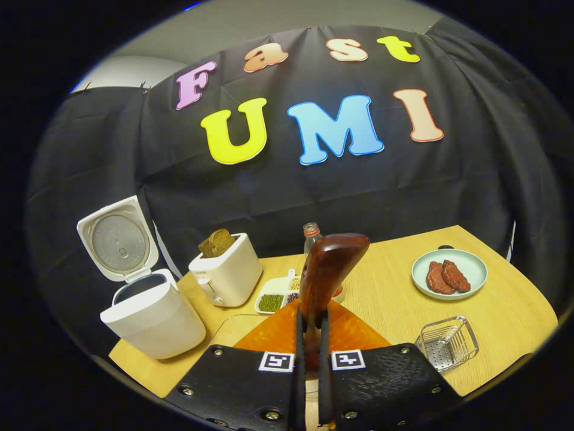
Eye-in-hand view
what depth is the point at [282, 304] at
43.4 centimeters.

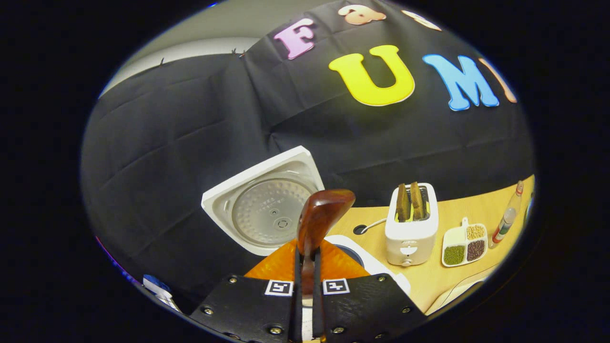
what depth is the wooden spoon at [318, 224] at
9.1 centimeters.

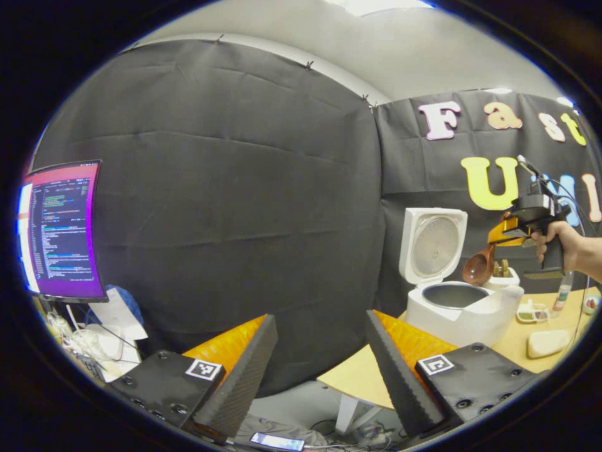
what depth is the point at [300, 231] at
89.5 centimeters.

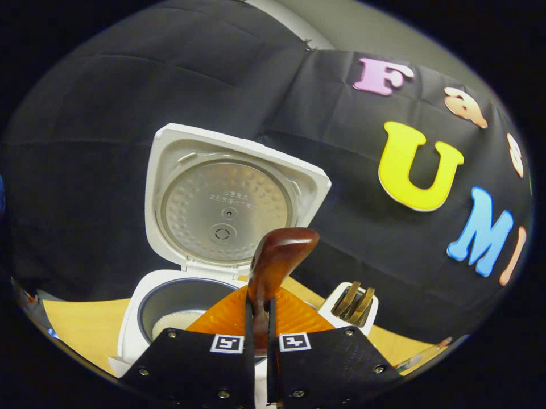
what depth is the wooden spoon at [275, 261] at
8.9 centimeters.

